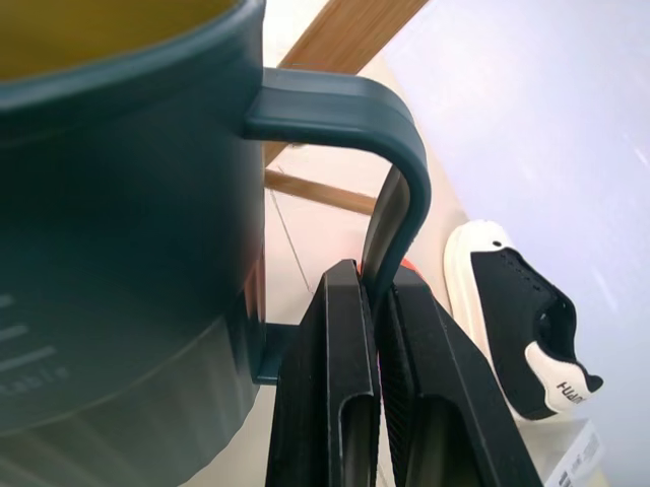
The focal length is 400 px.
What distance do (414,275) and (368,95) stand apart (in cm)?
3.6

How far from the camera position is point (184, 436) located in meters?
0.101

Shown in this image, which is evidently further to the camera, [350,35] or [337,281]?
[350,35]

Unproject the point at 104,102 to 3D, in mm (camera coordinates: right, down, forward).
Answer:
(-27, -18, 50)

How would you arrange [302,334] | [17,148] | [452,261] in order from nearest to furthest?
[17,148] < [302,334] < [452,261]

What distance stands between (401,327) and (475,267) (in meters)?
0.388

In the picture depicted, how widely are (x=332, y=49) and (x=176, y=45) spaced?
9.3 cm

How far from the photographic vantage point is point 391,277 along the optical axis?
7.4 cm

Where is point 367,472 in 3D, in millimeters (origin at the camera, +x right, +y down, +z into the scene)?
(7, 35, 61)

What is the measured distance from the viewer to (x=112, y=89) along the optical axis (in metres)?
0.049

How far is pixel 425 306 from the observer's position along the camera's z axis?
72 mm

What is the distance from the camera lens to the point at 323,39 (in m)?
0.130

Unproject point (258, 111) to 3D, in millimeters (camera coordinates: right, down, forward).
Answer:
(-9, -20, 61)

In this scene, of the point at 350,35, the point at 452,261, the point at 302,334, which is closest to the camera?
the point at 302,334

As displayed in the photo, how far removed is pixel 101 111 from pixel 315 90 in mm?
31

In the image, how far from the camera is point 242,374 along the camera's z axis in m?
0.102

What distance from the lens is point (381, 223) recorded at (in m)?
0.073

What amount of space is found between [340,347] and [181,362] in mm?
34

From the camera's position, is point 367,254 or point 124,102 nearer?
point 124,102

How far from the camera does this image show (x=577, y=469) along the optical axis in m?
0.328

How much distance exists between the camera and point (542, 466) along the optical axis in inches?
12.50

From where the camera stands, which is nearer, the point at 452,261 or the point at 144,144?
the point at 144,144
